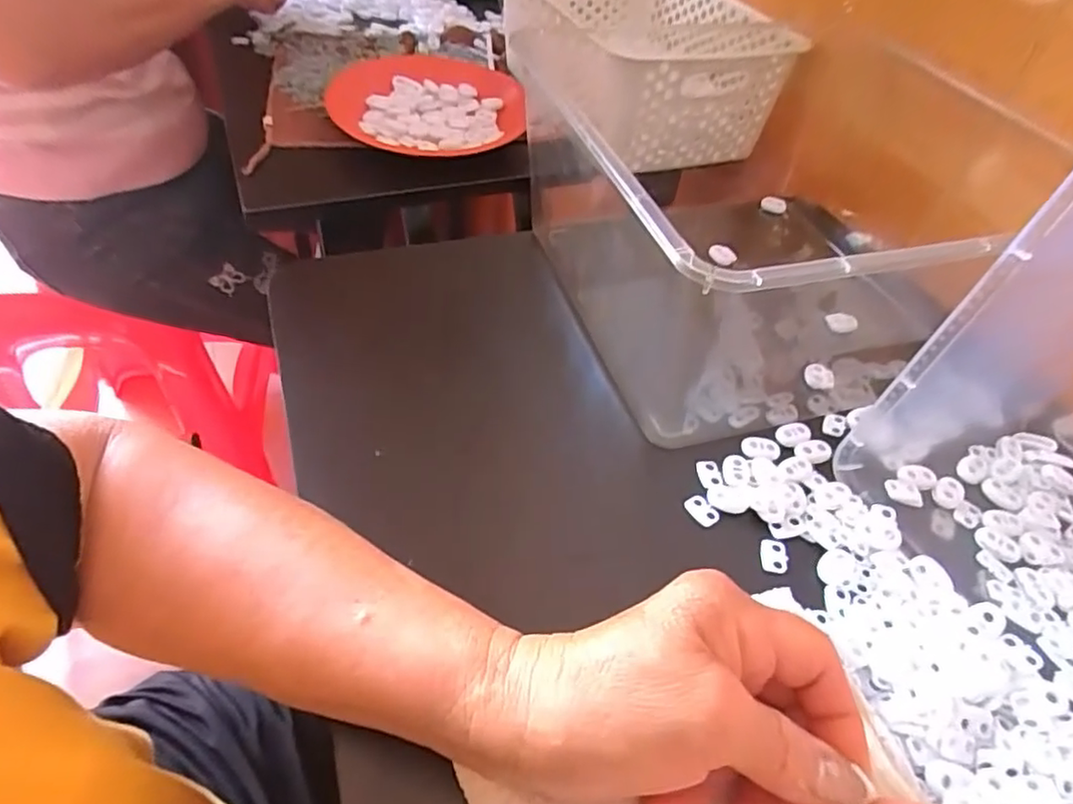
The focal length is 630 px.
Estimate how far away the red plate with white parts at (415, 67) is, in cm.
62.1
